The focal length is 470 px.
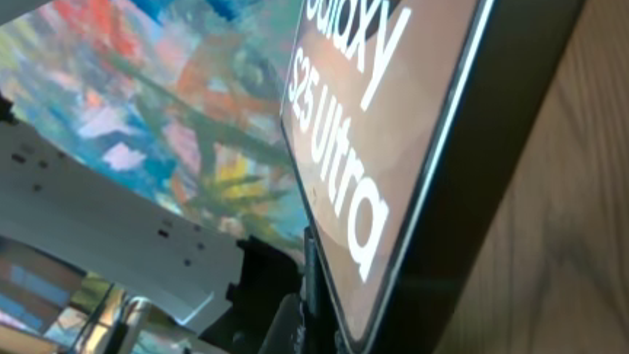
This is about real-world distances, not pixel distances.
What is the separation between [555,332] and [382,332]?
0.986ft

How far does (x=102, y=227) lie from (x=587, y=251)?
32.2cm

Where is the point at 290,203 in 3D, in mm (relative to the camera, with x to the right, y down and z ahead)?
(-68, 73, 1346)

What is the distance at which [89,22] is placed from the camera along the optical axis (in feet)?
3.17

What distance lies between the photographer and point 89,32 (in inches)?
38.88

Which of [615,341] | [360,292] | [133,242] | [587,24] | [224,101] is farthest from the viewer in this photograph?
[224,101]

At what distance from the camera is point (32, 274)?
5.442 feet

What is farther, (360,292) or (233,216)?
(233,216)

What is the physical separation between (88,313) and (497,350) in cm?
209.6

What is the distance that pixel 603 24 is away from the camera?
1.332 feet

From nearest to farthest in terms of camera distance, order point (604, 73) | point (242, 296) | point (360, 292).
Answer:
1. point (360, 292)
2. point (242, 296)
3. point (604, 73)

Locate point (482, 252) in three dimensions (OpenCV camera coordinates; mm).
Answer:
(141, 63, 402)

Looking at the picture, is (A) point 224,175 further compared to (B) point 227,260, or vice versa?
(A) point 224,175

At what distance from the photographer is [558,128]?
0.39 m

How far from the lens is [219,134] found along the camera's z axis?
117.0cm

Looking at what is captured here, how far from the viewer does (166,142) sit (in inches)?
48.79

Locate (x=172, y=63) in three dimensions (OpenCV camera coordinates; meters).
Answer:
(-0.308, -0.247, 1.010)

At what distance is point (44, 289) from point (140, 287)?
1.64 m

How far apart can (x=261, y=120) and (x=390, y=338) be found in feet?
3.46

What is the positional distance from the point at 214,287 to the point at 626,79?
34.7 centimetres

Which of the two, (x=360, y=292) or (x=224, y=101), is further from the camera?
(x=224, y=101)

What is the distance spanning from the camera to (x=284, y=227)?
4.764 feet

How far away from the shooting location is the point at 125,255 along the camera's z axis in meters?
0.32
